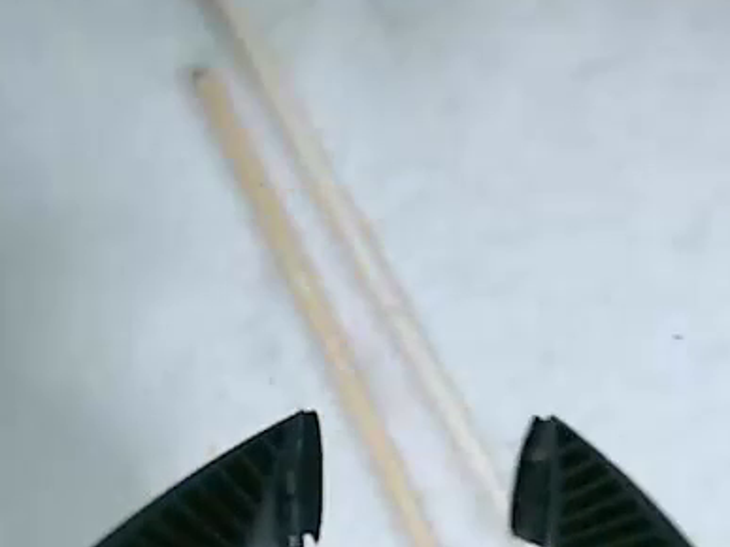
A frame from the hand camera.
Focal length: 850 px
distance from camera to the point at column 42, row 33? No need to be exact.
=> Approx. 18 cm.
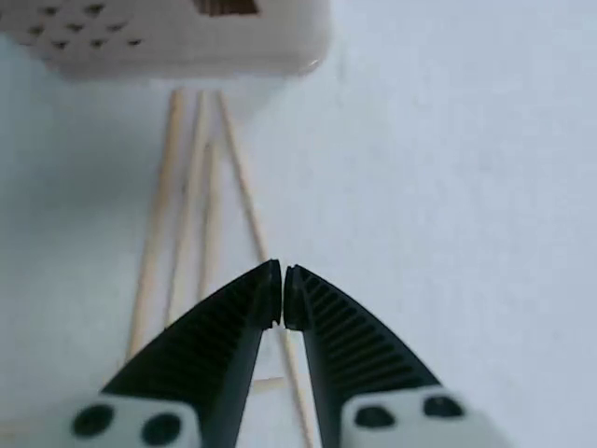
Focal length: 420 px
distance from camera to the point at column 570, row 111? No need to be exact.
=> Approx. 21 cm.
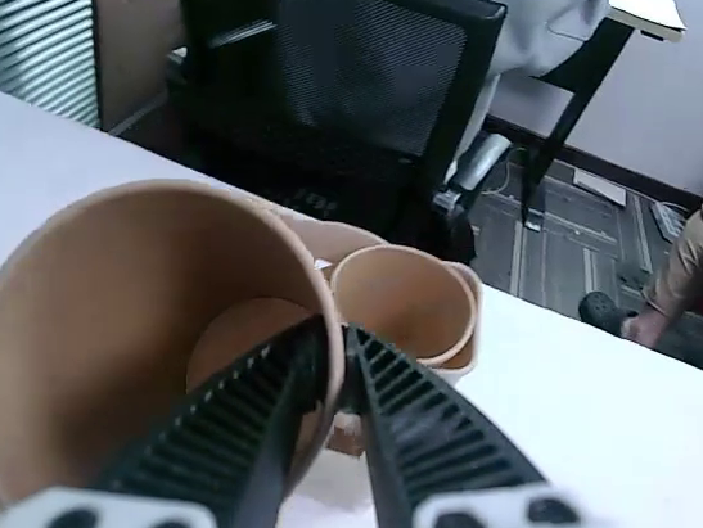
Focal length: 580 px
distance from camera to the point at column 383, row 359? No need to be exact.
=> Approx. 12 cm.
